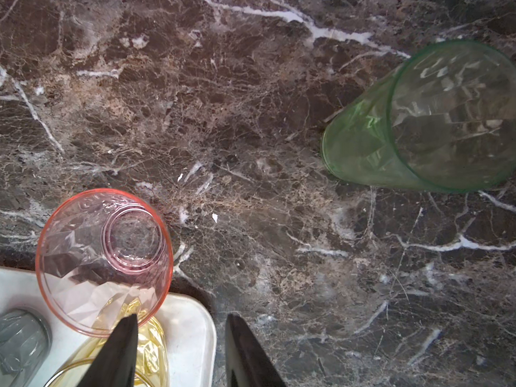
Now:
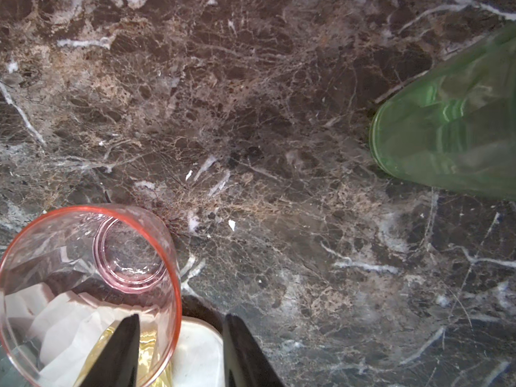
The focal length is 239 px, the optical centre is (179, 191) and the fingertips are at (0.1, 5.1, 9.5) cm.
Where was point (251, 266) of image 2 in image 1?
[230, 252]
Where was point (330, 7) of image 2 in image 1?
[288, 50]
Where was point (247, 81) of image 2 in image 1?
[226, 104]
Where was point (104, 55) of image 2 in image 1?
[114, 83]
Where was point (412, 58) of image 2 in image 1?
[350, 89]
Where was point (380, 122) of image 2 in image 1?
[326, 136]
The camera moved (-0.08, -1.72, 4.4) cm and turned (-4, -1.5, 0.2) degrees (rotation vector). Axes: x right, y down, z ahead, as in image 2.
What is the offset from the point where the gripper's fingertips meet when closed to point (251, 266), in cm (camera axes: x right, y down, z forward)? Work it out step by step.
Same point in image 1: (230, 252)
Lens distortion: small
Without the rotation = (230, 252) rotated by (4, 1.5, -0.2) degrees = (236, 235)
Disparity in y = 235 - 266 = -31 px
Pixels from centre = 235 - 191 = 44 px
Depth = (focal length * move down - pixels from centre * move ahead) / disparity = (239 * (-1.72) - 44 * 4.4) / (-31) = (-411.08 - 193.6) / (-31) = -604.68 / (-31) = 19.5 cm
Right of the camera ≈ 5.9 cm
Down from the camera ≈ 5.7 cm
Offset = (right, down, depth) - fingertips = (5.9, 5.7, 19.5) - (0.1, 5.1, 9.5) = (5.8, 0.6, 10.0) cm
Is that point where the fingertips would close? no
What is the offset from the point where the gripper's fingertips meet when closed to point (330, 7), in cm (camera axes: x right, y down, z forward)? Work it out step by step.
Same point in image 1: (288, 50)
Lens distortion: small
Without the rotation = (288, 50) rotated by (4, 1.5, -0.2) degrees = (300, 24)
Disparity in x = 300 - 330 = -30 px
Pixels from centre = 300 - 179 = 121 px
Depth = (focal length * move right - pixels from centre * move ahead) / disparity = (239 * (-0.08) - 121 * 4.4) / (-30) = (-19.12 - 532.4) / (-30) = -551.52 / (-30) = 18.4 cm
Right of the camera ≈ 11.7 cm
Down from the camera ≈ -13.3 cm
Offset = (right, down, depth) - fingertips = (11.7, -13.3, 18.4) - (0.1, 5.1, 9.5) = (11.6, -18.4, 8.9) cm
Is that point where the fingertips would close? no
